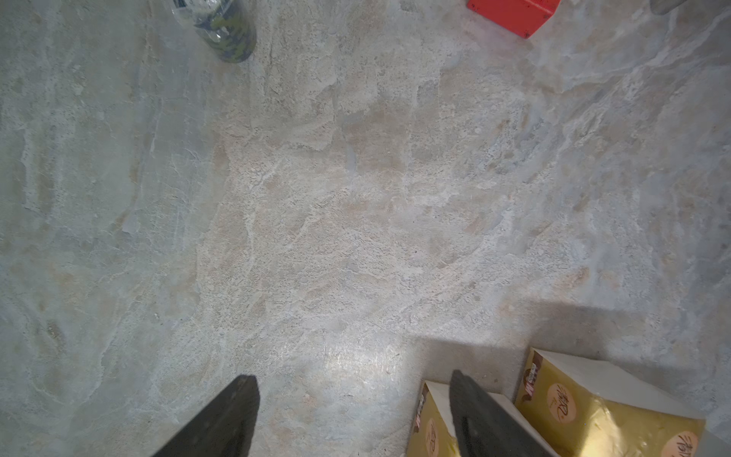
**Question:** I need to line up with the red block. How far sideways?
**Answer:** 12.5 centimeters to the right.

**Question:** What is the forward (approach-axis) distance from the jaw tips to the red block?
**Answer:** Approx. 18.1 centimeters.

